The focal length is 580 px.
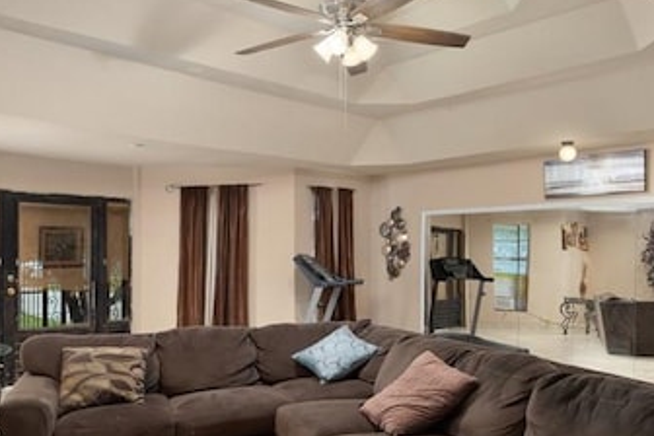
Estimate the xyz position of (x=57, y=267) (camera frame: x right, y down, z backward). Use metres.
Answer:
(-2.89, 0.55, -6.40)

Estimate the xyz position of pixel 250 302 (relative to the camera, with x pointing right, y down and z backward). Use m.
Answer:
(-0.89, 1.01, -6.84)

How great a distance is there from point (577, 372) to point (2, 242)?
5635 millimetres

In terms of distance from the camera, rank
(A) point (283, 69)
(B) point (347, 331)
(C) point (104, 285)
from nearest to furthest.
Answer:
1. (B) point (347, 331)
2. (A) point (283, 69)
3. (C) point (104, 285)

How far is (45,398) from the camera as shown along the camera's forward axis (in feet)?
10.2

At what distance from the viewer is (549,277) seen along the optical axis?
233 inches

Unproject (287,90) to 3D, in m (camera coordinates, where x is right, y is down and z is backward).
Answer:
(-0.34, -1.10, -5.24)

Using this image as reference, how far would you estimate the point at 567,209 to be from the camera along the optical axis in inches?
225

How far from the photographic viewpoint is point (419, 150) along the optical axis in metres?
6.17

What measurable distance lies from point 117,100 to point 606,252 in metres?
4.58

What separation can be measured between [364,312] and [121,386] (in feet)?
14.2

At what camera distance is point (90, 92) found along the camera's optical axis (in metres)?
4.51

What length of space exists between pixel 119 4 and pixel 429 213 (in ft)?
13.2

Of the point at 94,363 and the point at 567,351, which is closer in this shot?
the point at 94,363

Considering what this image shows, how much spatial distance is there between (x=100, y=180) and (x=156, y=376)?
137 inches

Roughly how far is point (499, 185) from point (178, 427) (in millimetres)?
4275

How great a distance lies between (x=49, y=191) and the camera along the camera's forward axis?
20.7ft

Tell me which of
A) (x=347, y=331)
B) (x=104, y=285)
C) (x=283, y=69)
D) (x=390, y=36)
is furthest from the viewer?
(x=104, y=285)

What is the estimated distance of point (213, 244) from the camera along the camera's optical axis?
6849 mm

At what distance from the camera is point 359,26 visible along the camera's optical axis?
3.16 m

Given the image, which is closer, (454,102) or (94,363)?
(94,363)

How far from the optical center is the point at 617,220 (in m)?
5.48

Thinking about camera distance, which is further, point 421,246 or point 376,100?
point 421,246
